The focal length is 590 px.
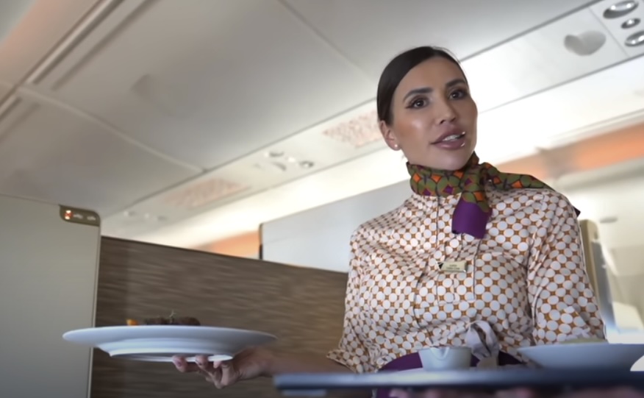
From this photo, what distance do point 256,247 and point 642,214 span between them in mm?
2511

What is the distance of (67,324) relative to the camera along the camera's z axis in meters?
0.95

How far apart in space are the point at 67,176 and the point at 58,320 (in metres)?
2.11

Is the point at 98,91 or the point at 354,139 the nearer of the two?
the point at 98,91

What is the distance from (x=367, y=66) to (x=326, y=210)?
0.59 meters

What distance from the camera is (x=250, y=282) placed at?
50.7 inches

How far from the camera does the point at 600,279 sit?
2016 mm

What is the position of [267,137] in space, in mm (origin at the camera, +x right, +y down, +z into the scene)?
(-233, -260, 2510)

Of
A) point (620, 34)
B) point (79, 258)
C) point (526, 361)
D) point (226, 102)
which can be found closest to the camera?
point (526, 361)

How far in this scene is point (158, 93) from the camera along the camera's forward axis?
7.02ft

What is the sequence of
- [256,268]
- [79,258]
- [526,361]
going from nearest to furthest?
1. [526,361]
2. [79,258]
3. [256,268]

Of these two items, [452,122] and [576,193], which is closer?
[452,122]

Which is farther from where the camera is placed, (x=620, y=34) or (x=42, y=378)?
(x=620, y=34)

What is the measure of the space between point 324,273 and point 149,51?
37.3 inches

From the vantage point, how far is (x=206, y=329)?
693mm

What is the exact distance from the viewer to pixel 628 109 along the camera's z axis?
89.0 inches

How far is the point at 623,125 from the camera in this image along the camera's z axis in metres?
2.25

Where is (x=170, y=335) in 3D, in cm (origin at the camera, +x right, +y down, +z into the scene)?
(-18, 16, 70)

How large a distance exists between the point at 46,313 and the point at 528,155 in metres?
2.06

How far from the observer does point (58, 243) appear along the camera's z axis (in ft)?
3.22

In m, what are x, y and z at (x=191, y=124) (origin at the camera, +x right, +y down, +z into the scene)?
(-0.53, -0.30, 2.38)

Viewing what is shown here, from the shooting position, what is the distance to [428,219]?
96cm

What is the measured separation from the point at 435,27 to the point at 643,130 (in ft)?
3.17
